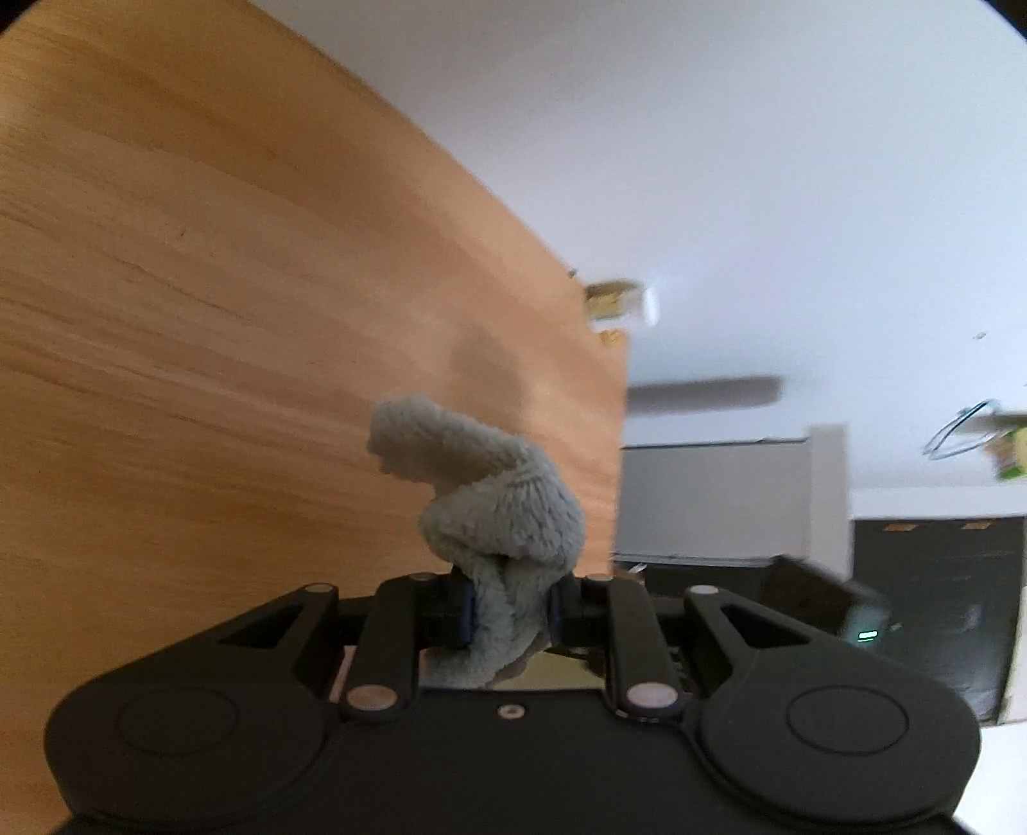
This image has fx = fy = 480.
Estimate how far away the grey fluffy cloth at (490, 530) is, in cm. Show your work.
Physical size ≈ 3.8 cm
Edges: (428, 545), (581, 510)
Size in pixels = sqrt((581 - 428)^2 + (545 - 510)^2) = 157 px
Distance from the camera = focal length * physical size / size in pixels = 480 * 3.8 / 157 = 11.6 cm
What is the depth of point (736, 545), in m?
0.569
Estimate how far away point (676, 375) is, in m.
0.705
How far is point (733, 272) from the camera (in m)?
0.431
